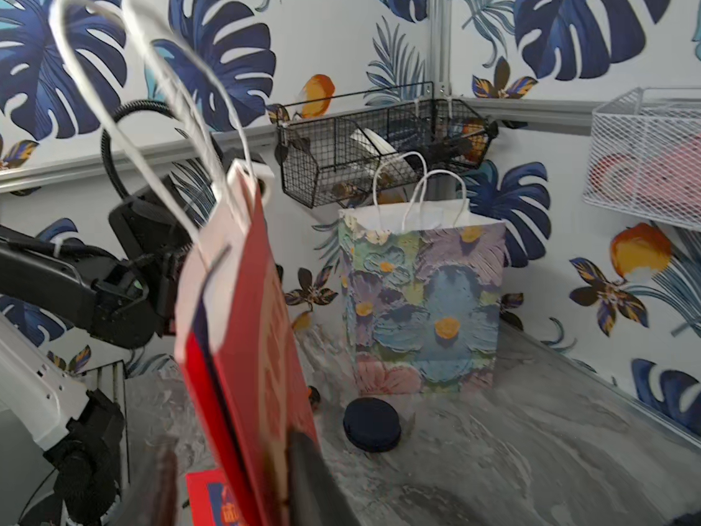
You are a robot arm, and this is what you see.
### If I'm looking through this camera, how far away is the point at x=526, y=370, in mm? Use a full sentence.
The distance from the camera to the point at x=526, y=370 is 834 mm.

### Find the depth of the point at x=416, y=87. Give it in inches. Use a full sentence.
The depth of the point at x=416, y=87 is 36 in.

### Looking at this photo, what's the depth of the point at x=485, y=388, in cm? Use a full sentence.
From the lens, the point at x=485, y=388 is about 78 cm away.

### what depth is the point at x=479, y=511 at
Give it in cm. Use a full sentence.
The estimated depth of the point at x=479, y=511 from the camera is 59 cm.

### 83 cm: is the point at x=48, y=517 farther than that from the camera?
no

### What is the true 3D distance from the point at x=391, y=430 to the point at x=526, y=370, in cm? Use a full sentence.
A string stretched from the point at x=391, y=430 to the point at x=526, y=370 would measure 29 cm.

